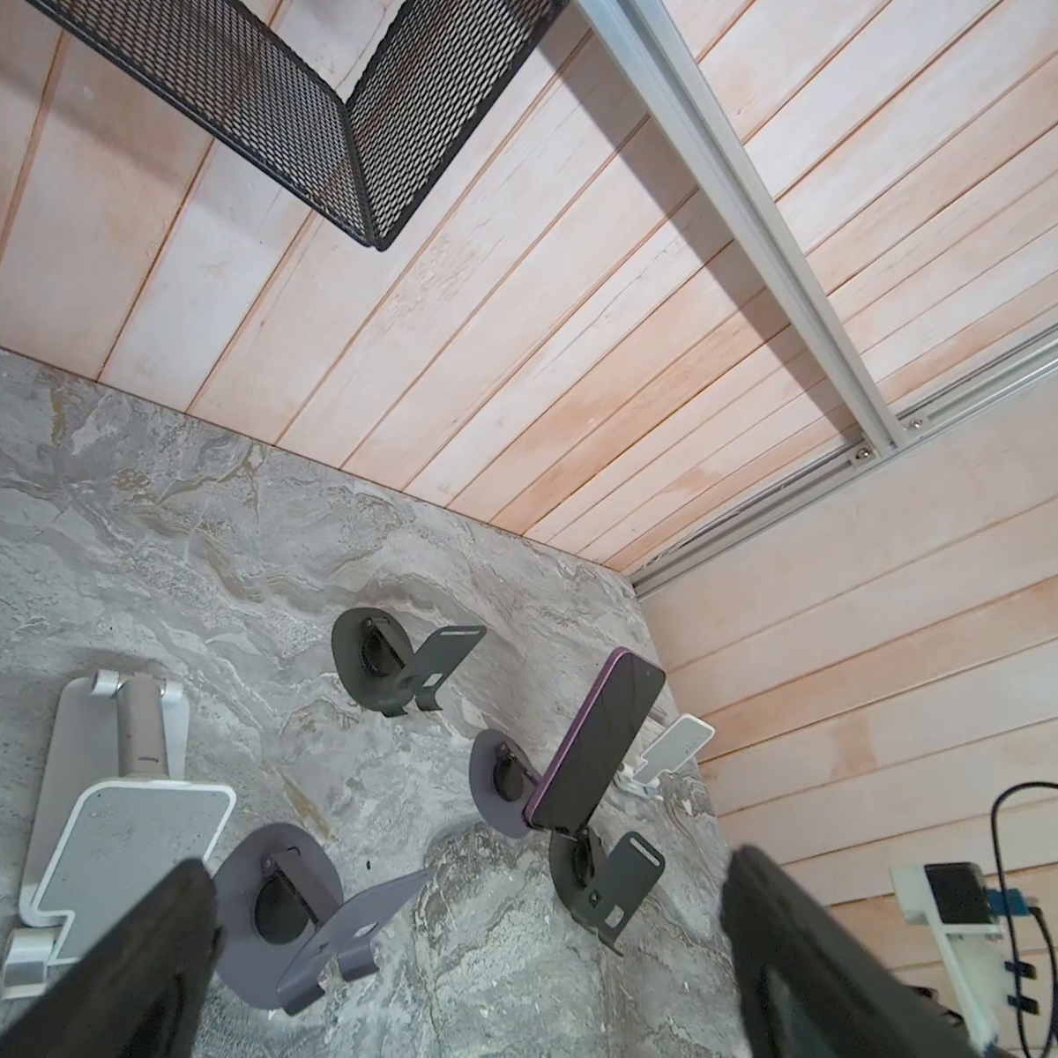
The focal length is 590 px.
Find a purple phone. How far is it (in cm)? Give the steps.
Position in the image: (600, 736)
Edges: (549, 828), (643, 658)
Span in the image = √((643 - 549)² + (828 - 658)²) = 194 px
Physical span ≈ 14.5 cm
Depth = focal length · physical span / span in the image = 590 · 14.5 / 194 = 44.1 cm
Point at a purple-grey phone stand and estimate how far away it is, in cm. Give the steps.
Position in the image: (288, 920)
Edges: (277, 1007), (328, 857)
Span in the image = √((328 - 277)² + (1007 - 857)²) = 158 px
Physical span ≈ 9.2 cm
Depth = focal length · physical span / span in the image = 590 · 9.2 / 158 = 34.4 cm
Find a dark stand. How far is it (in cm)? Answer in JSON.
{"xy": [406, 677], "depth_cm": 43.4}
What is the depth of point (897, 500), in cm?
75.0
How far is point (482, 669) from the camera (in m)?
0.571
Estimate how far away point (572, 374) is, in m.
0.567
